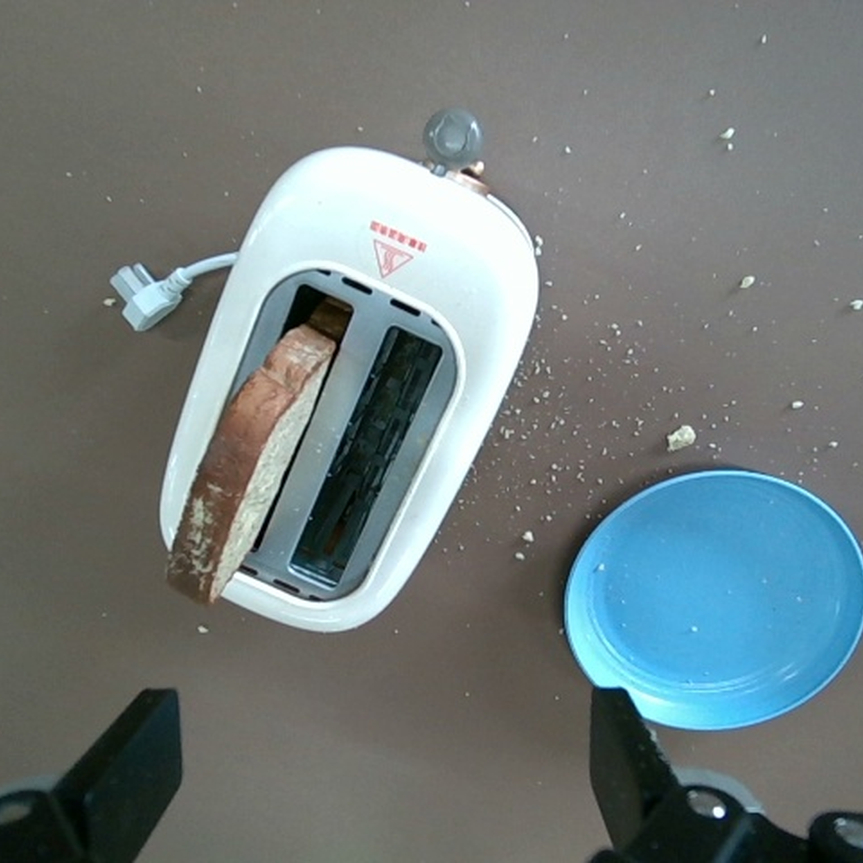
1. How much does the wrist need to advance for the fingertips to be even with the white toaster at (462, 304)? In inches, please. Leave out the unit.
5.1
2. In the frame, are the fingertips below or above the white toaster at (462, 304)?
below
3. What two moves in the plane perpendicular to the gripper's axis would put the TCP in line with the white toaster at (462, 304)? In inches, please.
right by 0.9, up by 4.2
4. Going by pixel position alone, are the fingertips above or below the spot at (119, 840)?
above
